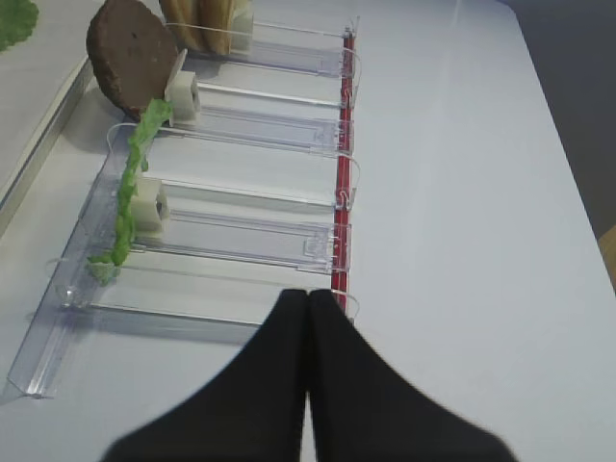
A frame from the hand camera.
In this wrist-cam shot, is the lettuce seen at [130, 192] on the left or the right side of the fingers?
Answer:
Measured against the claw, the lettuce seen at [130, 192] lies left.
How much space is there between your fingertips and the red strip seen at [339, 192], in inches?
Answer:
The distance separating the red strip seen at [339, 192] from the fingertips is 10.0 in.
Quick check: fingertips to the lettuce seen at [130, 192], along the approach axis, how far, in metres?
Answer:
The along-axis distance from the fingertips to the lettuce seen at [130, 192] works out to 0.119 m.
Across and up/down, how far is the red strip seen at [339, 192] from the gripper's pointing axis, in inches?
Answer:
The in-plane displacement from the gripper axis to the red strip seen at [339, 192] amounts to 1.0 in right and 2.0 in down.
